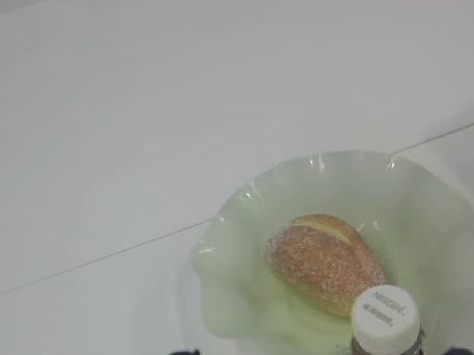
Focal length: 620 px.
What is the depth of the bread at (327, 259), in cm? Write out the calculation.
Real size: about 6.4 cm
Opposite edges: (296, 290), (356, 232)
Size in the image = sqrt((356 - 296)^2 + (290 - 232)^2) = 83 px
Distance = focal length * real size / size in the image = 620 * 6.4 / 83 = 47.8 cm
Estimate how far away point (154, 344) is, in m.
0.503
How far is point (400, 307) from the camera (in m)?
0.289
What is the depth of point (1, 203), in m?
0.661
